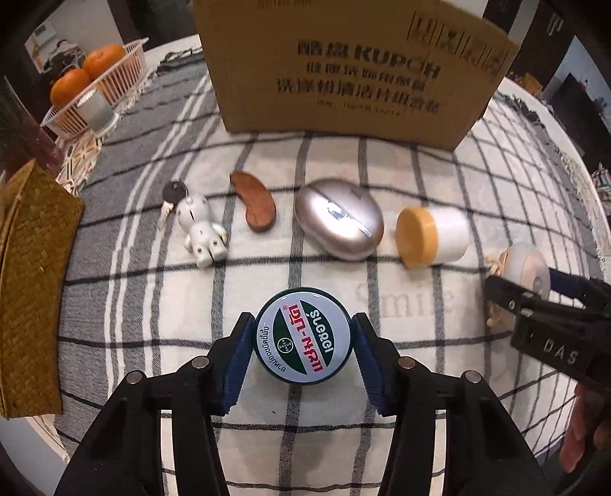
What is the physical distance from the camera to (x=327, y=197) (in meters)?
0.141

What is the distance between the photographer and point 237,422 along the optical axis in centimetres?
12.4

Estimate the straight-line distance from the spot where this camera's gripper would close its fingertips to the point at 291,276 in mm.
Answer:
35

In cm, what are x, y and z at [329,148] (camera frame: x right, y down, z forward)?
(2.4, -9.8, 19.0)

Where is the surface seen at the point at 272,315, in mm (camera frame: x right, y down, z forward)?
(-14, 26, 107)

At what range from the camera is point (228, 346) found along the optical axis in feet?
0.283

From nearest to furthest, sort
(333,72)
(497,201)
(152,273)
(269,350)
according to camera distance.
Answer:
(269,350) → (333,72) → (152,273) → (497,201)

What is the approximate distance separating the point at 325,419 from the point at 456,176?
0.238 m

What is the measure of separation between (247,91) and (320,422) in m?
0.244

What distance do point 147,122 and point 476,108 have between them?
357 mm

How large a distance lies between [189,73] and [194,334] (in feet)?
1.212

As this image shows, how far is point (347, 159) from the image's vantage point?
0.186 meters

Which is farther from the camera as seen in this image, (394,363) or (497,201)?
(497,201)

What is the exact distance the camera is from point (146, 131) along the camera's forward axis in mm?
204

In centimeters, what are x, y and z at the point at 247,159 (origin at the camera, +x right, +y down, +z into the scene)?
(-4.8, -8.6, 18.5)

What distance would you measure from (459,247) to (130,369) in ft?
0.835

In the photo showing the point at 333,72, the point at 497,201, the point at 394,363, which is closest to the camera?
the point at 394,363

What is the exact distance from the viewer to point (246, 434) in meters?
0.122

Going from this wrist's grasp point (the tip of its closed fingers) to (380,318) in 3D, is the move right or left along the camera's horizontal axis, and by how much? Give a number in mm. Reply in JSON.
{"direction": "right", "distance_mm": 52}

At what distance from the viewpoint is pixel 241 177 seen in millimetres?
166

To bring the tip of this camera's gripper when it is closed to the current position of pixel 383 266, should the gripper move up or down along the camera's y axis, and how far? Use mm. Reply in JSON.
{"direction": "up", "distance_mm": 30}

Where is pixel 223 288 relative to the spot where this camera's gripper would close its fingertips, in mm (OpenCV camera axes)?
(-54, -15, 22)

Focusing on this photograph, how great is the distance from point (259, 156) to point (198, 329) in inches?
5.78

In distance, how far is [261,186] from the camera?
164mm

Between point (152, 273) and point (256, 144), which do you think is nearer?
point (152, 273)

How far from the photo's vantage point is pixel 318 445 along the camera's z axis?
4.73 inches

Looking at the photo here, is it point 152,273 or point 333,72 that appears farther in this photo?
point 152,273
